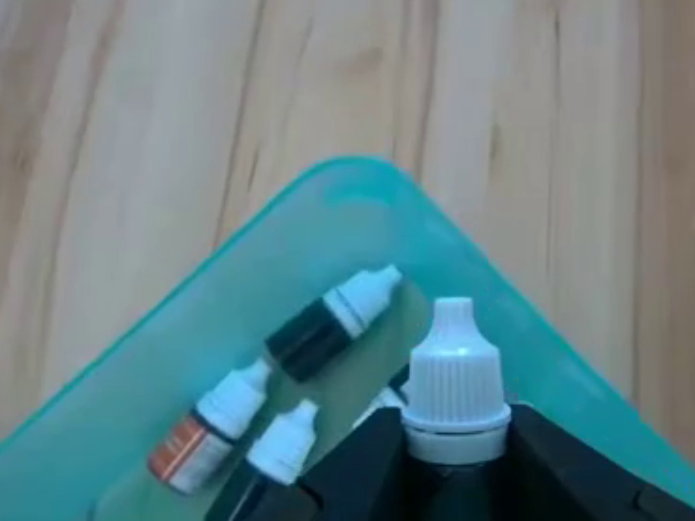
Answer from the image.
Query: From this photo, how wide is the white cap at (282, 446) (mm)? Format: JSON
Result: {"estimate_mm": 14}
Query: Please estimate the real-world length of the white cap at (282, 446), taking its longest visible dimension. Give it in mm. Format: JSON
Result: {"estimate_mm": 25}
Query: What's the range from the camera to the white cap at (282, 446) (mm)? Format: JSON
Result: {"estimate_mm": 186}
